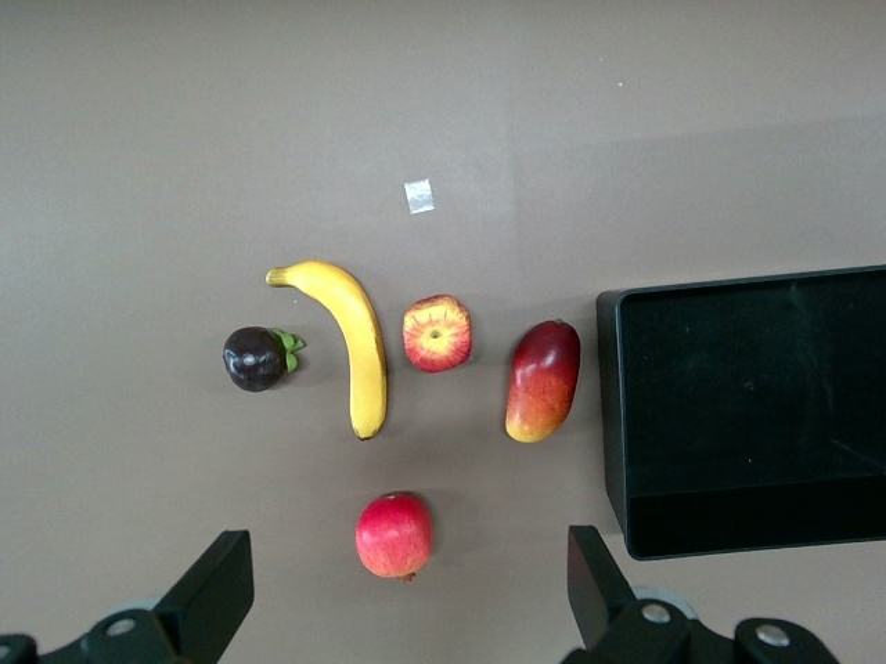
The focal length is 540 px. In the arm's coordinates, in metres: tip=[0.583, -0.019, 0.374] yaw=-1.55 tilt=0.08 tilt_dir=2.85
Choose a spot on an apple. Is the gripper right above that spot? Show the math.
Apple: at (438, 318)
Going straight down, the gripper lands at: (444, 348)
Offset right in the picture ≈ -0.005 m
Offset up in the picture ≈ 0.027 m
Picture right, in the arm's axes = (cos(yaw), sin(yaw)) = (cos(-1.55), sin(-1.55)) = (0.021, -1.000)
Picture up, in the arm's axes = (-sin(yaw), cos(yaw)) = (1.000, 0.021)
Move = offset right × picture right + offset up × picture up = -0.005 × (0.021, -1.000) + 0.027 × (1.000, 0.021) = (0.027, 0.006) m
Goal = tip + move = (0.583, -0.019) + (0.027, 0.006) = (0.610, -0.013) m
Distance to move = √(0.027² + 0.006²) = 0.028 m
Lined up (within 0.02 m)? 0.028 ≥ 0.02, so no
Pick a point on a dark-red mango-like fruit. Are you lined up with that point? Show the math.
Dark-red mango-like fruit: at (546, 360)
Going straight down, the gripper lands at: (444, 348)
Offset right in the picture ≈ 0.092 m
Offset up in the picture ≈ -0.014 m
Picture right, in the arm's axes = (cos(yaw), sin(yaw)) = (cos(-1.55), sin(-1.55)) = (0.021, -1.000)
Picture up, in the arm's axes = (-sin(yaw), cos(yaw)) = (1.000, 0.021)
Move = offset right × picture right + offset up × picture up = 0.092 × (0.021, -1.000) + (-0.014) × (1.000, 0.021) = (-0.012, -0.092) m
Goal = tip + move = (0.583, -0.019) + (-0.012, -0.092) = (0.571, -0.111) m
Distance to move = √((-0.012)² + (-0.092)²) = 0.093 m
Lined up (within 0.02 m)? 0.093 ≥ 0.02, so no
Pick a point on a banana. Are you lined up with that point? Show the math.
Banana: at (324, 282)
Going straight down, the gripper lands at: (444, 348)
Offset right in the picture ≈ -0.113 m
Offset up in the picture ≈ 0.059 m
Picture right, in the arm's axes = (cos(yaw), sin(yaw)) = (cos(-1.55), sin(-1.55)) = (0.021, -1.000)
Picture up, in the arm's axes = (-sin(yaw), cos(yaw)) = (1.000, 0.021)
Move = offset right × picture right + offset up × picture up = -0.113 × (0.021, -1.000) + 0.059 × (1.000, 0.021) = (0.057, 0.114) m
Goal = tip + move = (0.583, -0.019) + (0.057, 0.114) = (0.640, 0.095) m
Distance to move = √(0.057² + 0.114²) = 0.127 m
Lined up (within 0.02 m)? 0.127 ≥ 0.02, so no
